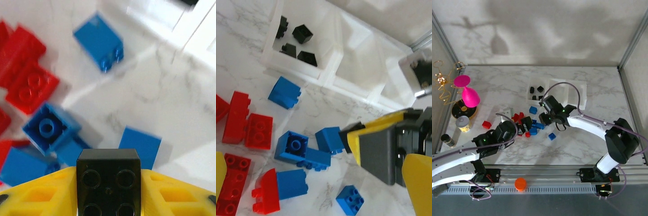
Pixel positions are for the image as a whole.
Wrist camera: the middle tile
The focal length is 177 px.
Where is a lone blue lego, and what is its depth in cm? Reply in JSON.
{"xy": [351, 198], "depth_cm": 26.5}
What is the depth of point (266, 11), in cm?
37.8
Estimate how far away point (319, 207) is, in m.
0.26
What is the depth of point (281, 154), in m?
0.23
